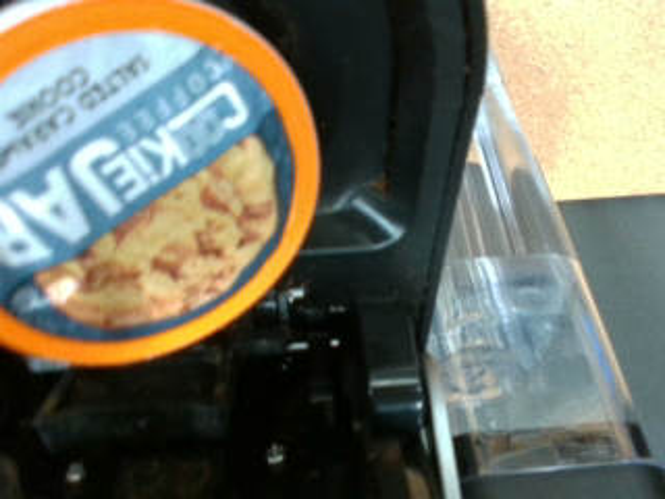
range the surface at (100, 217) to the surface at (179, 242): 0.011 metres
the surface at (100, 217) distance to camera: 0.078 metres
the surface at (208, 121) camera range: 0.079 metres
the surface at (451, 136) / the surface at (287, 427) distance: 0.076 metres
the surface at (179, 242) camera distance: 0.086 metres
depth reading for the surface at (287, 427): 0.143 metres
